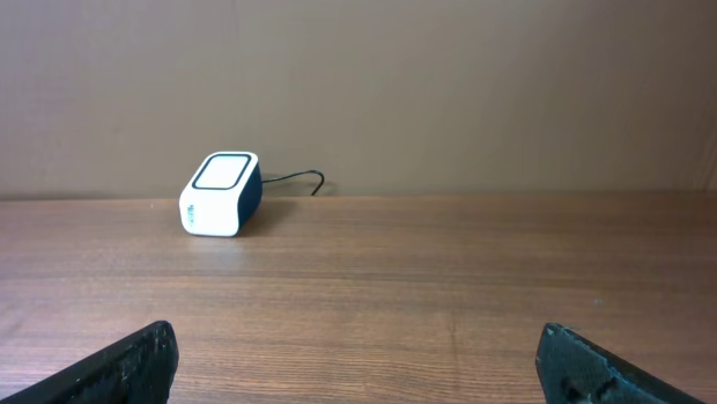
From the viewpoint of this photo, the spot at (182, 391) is 30.4 centimetres away.
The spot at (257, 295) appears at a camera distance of 41.2 centimetres.
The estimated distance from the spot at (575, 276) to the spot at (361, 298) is 24.3 centimetres.
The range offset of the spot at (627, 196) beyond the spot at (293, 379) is 29.2 centimetres.
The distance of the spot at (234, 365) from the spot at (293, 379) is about 5.7 centimetres.
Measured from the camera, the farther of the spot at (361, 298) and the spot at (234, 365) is the spot at (361, 298).
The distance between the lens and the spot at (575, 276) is 42.0 centimetres.
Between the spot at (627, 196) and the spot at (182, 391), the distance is 67.2 centimetres.
